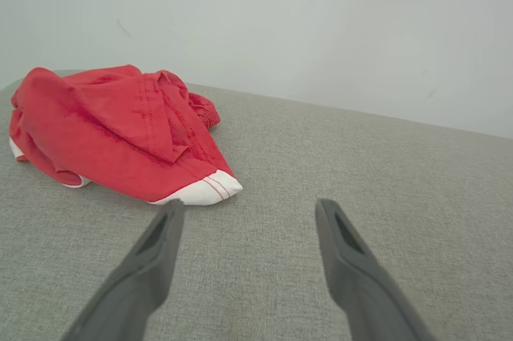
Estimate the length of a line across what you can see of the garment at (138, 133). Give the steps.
Real span ≈ 16.3 cm
Opposite edges: (12, 114), (216, 145)
Apparent span = √((216 - 12)² + (145 - 114)²) = 206 px
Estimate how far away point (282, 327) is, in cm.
18.9
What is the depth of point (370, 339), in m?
0.066
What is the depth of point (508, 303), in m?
0.219
